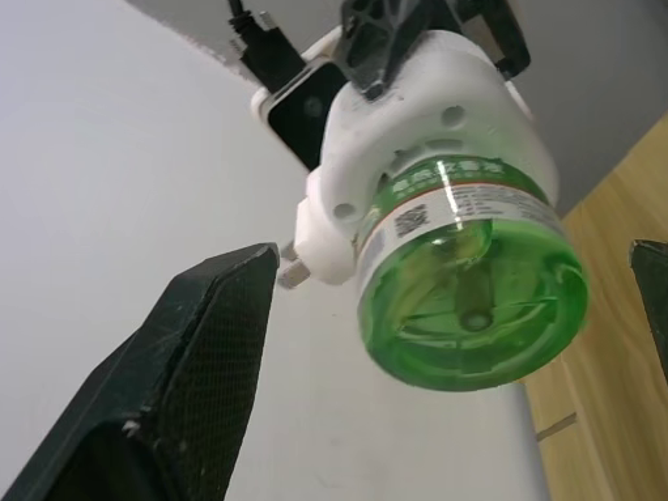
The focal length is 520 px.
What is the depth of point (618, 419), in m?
0.38
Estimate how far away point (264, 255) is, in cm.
9.3
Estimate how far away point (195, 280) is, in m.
0.08
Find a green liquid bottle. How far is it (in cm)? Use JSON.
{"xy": [471, 280], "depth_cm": 10.0}
